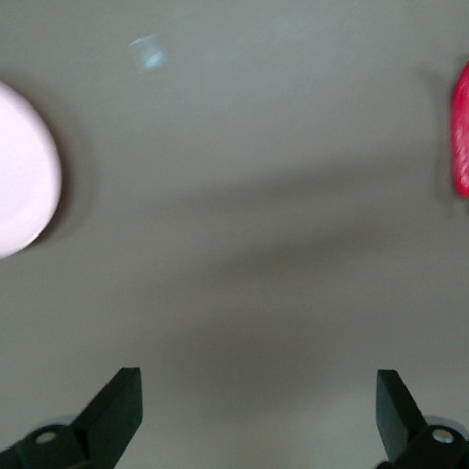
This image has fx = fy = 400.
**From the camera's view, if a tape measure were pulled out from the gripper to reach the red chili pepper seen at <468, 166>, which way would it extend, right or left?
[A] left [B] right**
B

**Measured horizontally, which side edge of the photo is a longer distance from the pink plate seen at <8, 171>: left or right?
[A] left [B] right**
B

